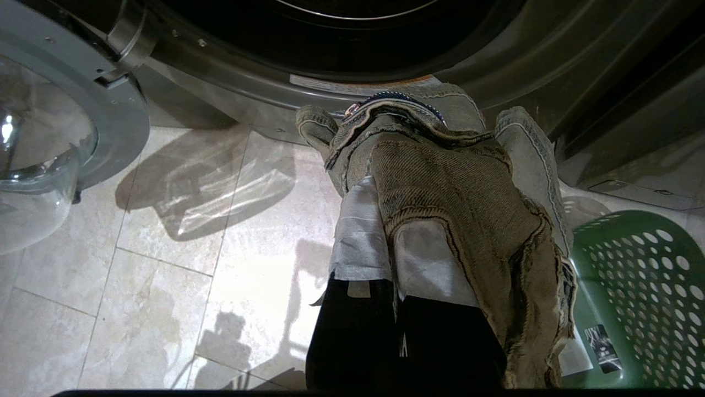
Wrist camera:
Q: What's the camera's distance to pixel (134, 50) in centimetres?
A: 45.1
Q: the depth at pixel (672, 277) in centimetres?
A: 48.3
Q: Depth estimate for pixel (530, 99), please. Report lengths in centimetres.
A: 41.8
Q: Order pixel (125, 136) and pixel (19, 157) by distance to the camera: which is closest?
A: pixel (19, 157)
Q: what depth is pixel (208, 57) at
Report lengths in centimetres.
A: 52.9
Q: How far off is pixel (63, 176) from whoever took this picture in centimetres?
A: 50.6
